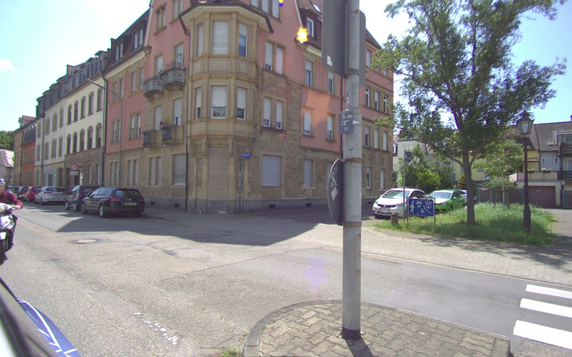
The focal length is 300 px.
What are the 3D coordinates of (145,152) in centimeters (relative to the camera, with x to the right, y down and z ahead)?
(-947, -168, 2074)

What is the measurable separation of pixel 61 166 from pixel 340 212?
111 feet

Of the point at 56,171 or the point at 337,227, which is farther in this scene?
the point at 56,171

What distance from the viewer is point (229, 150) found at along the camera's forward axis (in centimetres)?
1580

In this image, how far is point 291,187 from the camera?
61.9ft

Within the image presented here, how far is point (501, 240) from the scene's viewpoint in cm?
866

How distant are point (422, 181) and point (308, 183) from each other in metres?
17.2

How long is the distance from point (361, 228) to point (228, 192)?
25.2 ft

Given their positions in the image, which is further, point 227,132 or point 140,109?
point 140,109

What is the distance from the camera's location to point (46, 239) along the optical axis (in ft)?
25.5

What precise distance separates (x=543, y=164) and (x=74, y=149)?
2059 inches

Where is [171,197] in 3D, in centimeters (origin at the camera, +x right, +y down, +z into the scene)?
(-673, 118, 1822)

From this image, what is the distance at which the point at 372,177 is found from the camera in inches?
1002

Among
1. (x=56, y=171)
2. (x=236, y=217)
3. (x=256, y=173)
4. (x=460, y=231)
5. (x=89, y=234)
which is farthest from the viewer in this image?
(x=56, y=171)

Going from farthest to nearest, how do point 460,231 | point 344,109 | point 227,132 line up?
1. point 227,132
2. point 460,231
3. point 344,109

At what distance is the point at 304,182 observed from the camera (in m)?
19.9

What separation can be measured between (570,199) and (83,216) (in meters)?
37.2

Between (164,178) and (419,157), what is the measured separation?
25.0 metres

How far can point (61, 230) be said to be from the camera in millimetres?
9374

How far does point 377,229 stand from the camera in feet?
35.7

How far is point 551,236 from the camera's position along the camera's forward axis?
895 cm

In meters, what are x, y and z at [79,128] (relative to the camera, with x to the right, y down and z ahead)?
(-20.89, -4.89, 30.72)

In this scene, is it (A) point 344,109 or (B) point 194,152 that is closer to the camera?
(A) point 344,109
